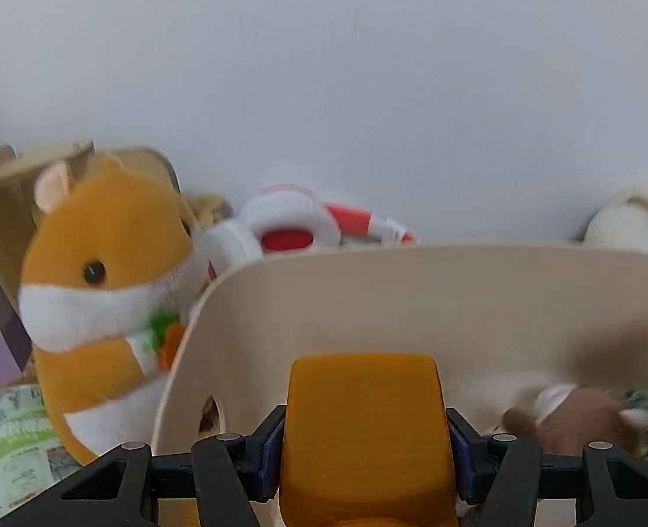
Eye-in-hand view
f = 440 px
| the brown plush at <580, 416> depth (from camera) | 7.2 in |
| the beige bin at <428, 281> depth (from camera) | 9.5 in |
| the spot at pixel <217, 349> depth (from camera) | 8.4 in |
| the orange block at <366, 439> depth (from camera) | 4.2 in |
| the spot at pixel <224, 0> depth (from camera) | 11.8 in |
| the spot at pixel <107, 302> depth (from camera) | 7.4 in |
